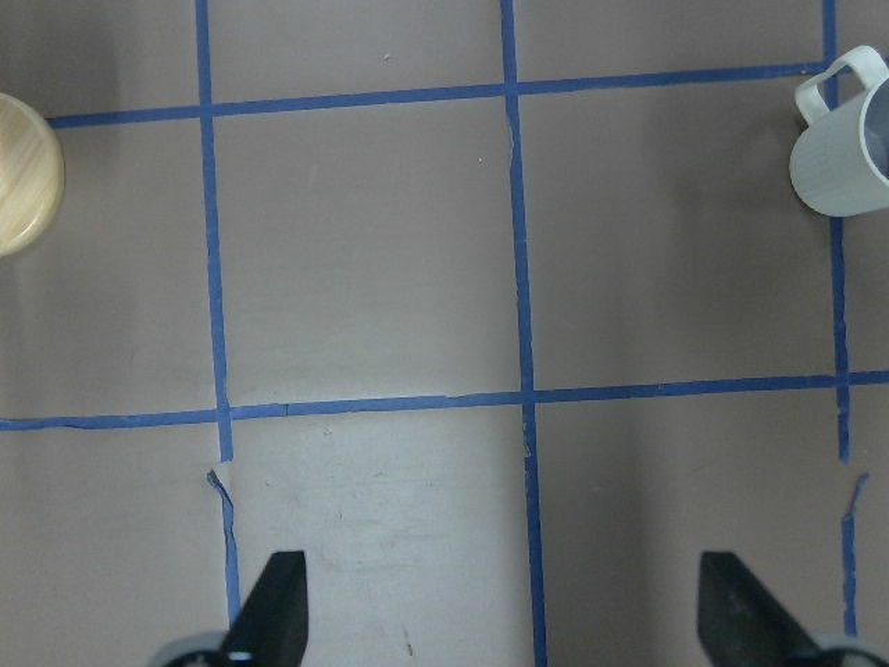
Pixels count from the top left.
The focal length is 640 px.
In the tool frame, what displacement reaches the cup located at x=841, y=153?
right 0.241 m, then up 0.146 m, then forward 0.277 m
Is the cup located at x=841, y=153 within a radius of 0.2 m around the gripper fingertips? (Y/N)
N
